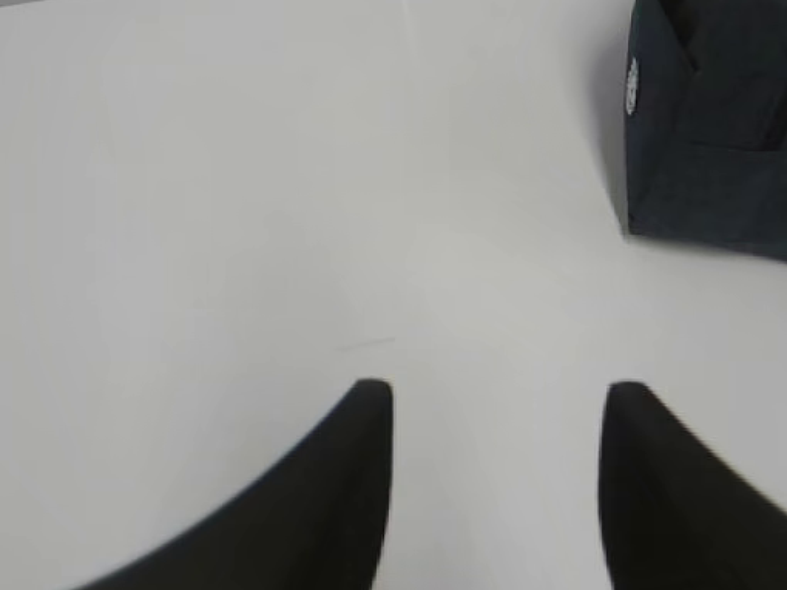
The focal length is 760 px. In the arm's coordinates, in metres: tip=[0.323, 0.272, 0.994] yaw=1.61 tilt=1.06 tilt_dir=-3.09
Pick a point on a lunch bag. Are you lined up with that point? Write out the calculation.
Lunch bag: pixel (783, 70)
Spot straight below the gripper: below the picture
Gap right in the picture ≈ 0.136 m
Gap up in the picture ≈ 0.232 m
Picture right, in the arm's axes = (cos(yaw), sin(yaw)) = (cos(1.61), sin(1.61)) = (-0.039, 0.999)
Picture up, in the arm's axes = (-sin(yaw), cos(yaw)) = (-0.999, -0.039)
Move = gap right × picture right + gap up × picture up = 0.136 × (-0.039, 0.999) + 0.232 × (-0.999, -0.039) = (-0.237, 0.127) m
Goal = tip + move = (0.323, 0.272) + (-0.237, 0.127) = (0.086, 0.399) m
Distance to move = √((-0.237)² + 0.127²) = 0.269 m
Lined up (within 0.02 m)? 0.269 ≥ 0.02, so no
